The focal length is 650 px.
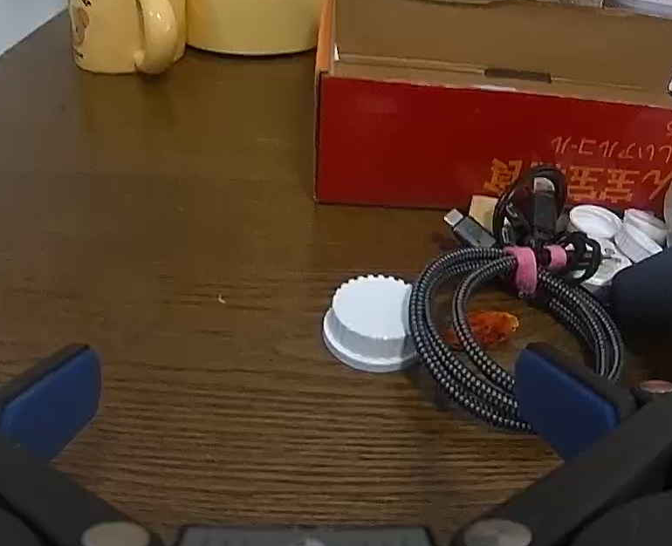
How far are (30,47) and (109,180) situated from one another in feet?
0.928

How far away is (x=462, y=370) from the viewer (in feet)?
0.728

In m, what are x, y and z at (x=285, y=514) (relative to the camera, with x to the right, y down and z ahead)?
(-0.015, 0.075, 0.192)

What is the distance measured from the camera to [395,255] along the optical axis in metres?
0.306

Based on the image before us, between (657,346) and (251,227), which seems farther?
(251,227)

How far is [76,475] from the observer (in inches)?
7.68

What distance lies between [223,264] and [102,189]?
0.099 m

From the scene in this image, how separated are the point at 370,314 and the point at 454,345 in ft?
0.122

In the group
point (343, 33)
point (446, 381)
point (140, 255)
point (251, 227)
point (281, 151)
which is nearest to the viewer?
point (446, 381)

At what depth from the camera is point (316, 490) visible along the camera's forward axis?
202 millimetres

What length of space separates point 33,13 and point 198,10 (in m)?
0.387

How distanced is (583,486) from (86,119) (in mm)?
410

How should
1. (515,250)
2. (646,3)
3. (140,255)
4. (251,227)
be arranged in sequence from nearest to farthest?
(515,250), (140,255), (251,227), (646,3)

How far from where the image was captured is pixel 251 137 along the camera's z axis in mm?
399

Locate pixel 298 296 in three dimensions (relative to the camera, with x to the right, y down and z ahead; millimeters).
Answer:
(-16, 10, 278)

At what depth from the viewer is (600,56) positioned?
0.505m

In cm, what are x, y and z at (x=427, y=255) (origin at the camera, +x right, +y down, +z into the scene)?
(4.3, -0.8, 30.8)

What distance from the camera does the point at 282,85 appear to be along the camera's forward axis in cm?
47.3

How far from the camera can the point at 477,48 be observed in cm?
50.6

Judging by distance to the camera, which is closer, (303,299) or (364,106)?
(303,299)

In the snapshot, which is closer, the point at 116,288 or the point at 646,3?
the point at 116,288

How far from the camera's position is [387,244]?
0.313 metres

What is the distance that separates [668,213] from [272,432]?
22.1 cm
